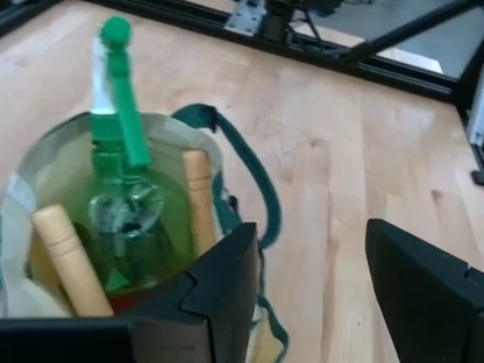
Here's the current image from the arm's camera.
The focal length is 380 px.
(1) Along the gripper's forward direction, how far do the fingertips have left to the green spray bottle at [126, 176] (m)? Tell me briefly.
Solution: About 0.127 m along the axis.
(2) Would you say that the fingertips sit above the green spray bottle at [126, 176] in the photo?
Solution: No.
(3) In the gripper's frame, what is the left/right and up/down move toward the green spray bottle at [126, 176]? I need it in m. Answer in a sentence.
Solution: Move 0.105 m left and 0.032 m down.
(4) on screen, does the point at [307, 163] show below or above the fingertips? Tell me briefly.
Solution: The point at [307, 163] appears above the fingertips in the photo.
